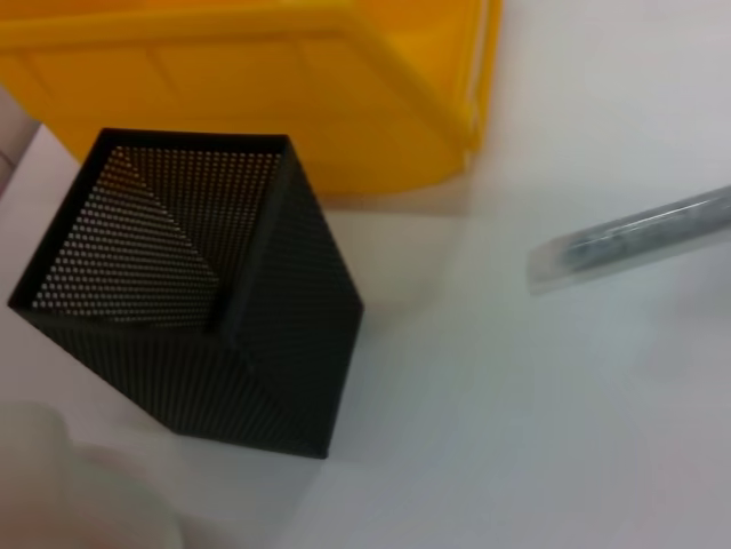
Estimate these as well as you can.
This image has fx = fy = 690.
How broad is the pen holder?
12.9cm
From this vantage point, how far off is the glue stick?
28.9cm
